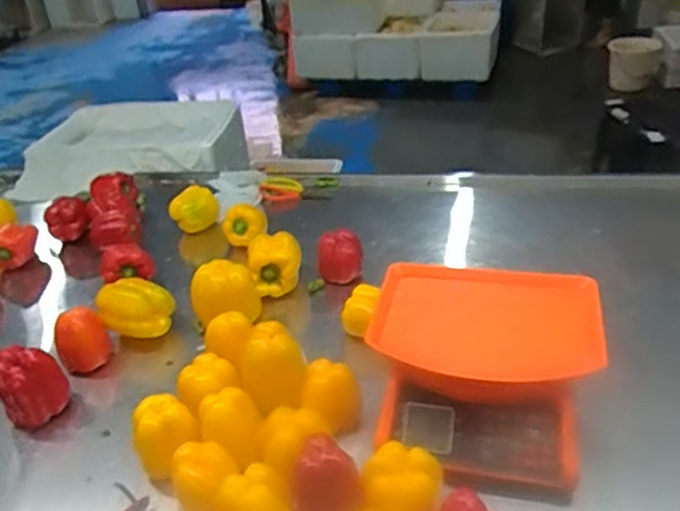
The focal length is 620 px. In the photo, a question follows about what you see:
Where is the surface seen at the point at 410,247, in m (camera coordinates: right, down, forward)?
(0.131, -0.015, 1.151)

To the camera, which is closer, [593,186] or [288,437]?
[288,437]

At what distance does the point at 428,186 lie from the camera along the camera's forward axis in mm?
1269

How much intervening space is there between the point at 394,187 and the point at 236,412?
26.74 inches

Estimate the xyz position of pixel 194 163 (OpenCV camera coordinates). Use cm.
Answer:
(-36.1, -22.7, 153.5)

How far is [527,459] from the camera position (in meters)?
0.704

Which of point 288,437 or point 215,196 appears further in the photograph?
point 215,196

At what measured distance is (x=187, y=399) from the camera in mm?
804

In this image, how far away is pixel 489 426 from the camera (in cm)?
72.2

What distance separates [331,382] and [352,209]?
54.0 cm

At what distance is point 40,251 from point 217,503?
2.669 ft

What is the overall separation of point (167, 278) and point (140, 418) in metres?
0.443

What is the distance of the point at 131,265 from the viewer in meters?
1.063

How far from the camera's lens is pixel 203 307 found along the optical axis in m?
0.938

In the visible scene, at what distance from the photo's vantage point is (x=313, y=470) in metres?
0.660

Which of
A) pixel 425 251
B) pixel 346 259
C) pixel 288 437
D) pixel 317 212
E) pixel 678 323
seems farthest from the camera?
pixel 317 212

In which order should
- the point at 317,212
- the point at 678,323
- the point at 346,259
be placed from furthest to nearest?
the point at 317,212 > the point at 346,259 > the point at 678,323

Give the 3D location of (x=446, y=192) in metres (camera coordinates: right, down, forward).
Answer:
(0.213, -0.125, 1.231)

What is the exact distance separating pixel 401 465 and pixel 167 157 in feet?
3.741

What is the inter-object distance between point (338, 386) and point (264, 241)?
13.06 inches

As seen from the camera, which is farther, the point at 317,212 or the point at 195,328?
the point at 317,212

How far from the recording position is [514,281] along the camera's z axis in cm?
84.0

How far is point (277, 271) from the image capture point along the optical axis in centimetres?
105.2
